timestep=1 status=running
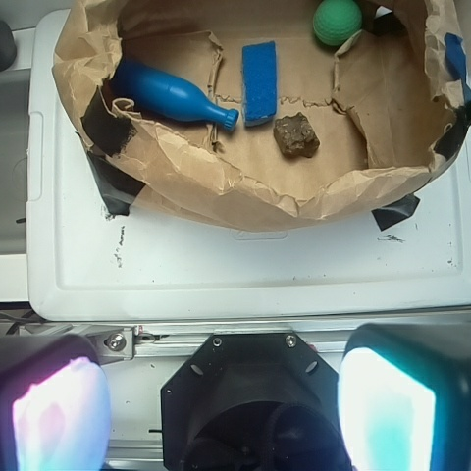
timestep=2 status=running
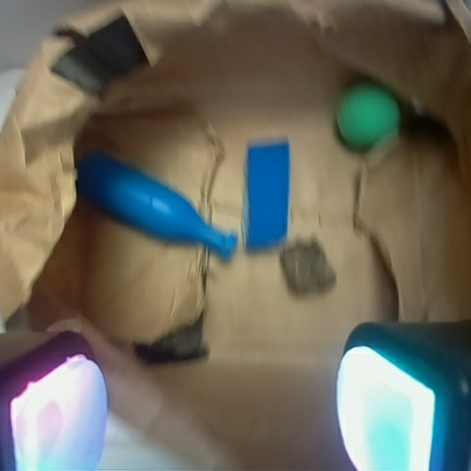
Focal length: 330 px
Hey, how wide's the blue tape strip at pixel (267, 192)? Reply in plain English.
Roughly 1.1 inches.

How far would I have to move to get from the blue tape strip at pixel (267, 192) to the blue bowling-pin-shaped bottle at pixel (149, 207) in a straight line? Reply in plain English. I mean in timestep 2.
That's roughly 3.0 inches.

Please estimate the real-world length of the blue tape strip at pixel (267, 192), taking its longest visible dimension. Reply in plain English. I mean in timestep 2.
Estimated 2.8 inches.

